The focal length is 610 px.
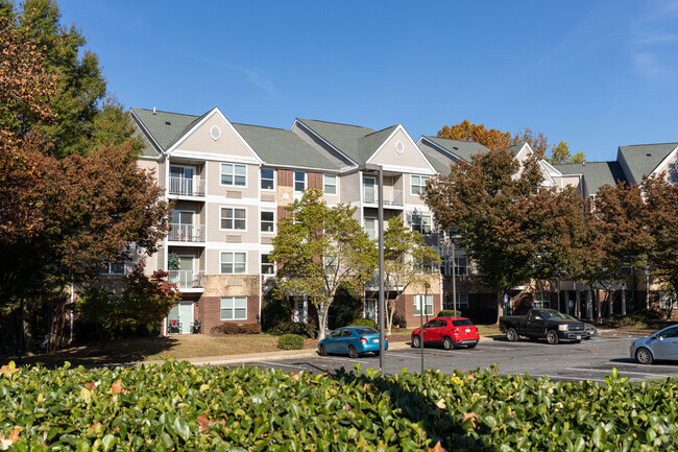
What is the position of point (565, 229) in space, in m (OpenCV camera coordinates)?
(15.10, 0.21, 40.78)

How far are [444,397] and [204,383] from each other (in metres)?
2.74

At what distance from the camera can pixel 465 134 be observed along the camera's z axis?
74625 mm

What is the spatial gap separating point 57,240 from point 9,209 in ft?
10.4

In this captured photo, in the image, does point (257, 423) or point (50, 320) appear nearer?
point (257, 423)

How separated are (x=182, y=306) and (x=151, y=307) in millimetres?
9787

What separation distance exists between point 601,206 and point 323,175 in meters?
20.6

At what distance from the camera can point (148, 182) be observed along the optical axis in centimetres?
2659

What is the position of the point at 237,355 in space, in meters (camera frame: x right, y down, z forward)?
(-4.84, 6.16, 29.17)

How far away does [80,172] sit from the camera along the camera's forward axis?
75.3 feet

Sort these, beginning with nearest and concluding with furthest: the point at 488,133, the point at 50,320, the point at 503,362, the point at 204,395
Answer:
the point at 204,395 → the point at 503,362 → the point at 50,320 → the point at 488,133

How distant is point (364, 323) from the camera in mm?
38438

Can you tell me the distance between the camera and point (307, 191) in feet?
136

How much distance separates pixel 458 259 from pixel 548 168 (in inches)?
554

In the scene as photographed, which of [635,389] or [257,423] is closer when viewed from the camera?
[257,423]

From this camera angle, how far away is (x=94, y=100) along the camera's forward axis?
107ft

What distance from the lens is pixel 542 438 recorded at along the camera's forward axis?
4367 mm

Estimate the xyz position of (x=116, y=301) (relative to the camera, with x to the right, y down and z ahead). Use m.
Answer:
(-10.70, 3.61, 29.44)

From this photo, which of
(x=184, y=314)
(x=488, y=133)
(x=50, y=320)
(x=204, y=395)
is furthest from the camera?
(x=488, y=133)

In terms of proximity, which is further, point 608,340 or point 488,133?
point 488,133

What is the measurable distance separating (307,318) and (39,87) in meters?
29.2

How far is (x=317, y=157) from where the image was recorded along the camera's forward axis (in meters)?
45.7

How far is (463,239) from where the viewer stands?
147 ft
